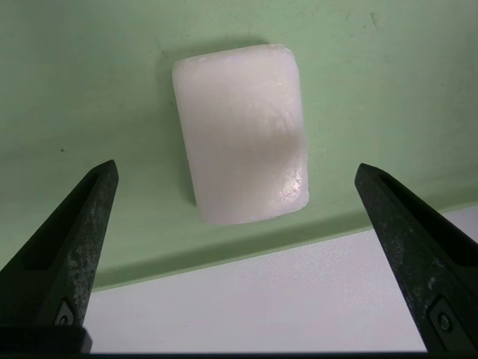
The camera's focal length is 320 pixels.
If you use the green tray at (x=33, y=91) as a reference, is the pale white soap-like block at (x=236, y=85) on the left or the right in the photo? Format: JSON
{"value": "right"}
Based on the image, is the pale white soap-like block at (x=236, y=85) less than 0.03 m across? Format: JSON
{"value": false}
